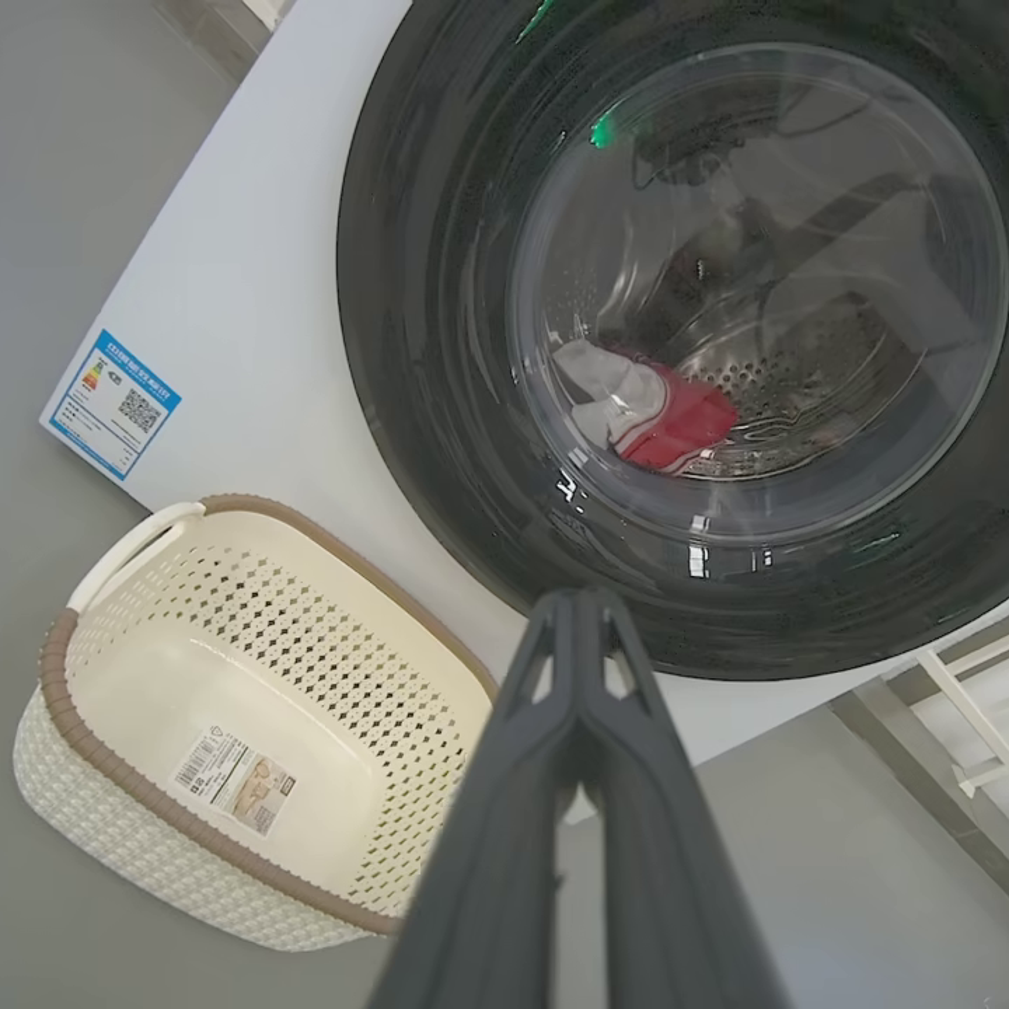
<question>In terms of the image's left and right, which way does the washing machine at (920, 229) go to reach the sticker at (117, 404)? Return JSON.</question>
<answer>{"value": "left"}</answer>
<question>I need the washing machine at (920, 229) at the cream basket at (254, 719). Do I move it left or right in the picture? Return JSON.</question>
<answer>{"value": "left"}</answer>
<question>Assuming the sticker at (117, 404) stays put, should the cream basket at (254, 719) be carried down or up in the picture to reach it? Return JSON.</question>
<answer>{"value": "up"}</answer>
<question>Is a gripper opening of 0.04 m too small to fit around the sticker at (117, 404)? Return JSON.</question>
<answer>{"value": true}</answer>
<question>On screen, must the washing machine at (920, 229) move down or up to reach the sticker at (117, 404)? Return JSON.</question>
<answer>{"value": "down"}</answer>
